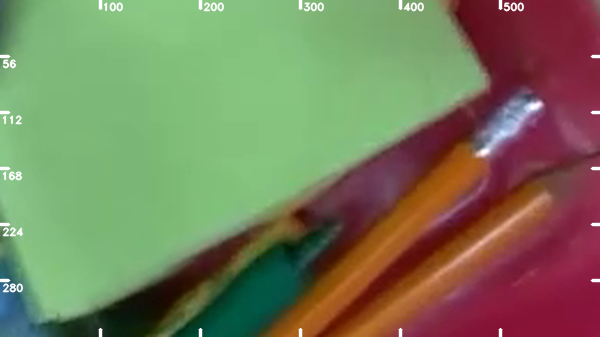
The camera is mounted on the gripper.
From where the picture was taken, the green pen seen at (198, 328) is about 14.1 centimeters away.
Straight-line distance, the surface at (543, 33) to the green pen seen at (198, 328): 8.5 centimeters.
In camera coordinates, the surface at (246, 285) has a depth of 14.1 centimeters.
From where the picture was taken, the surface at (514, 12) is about 13.8 centimeters away.
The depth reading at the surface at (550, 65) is 13.7 centimeters.
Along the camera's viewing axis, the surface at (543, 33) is 13.7 centimeters out.
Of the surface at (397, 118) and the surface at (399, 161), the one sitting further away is the surface at (399, 161).
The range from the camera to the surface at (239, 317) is 14.2 centimeters.
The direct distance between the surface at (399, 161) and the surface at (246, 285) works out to 3.7 centimeters.
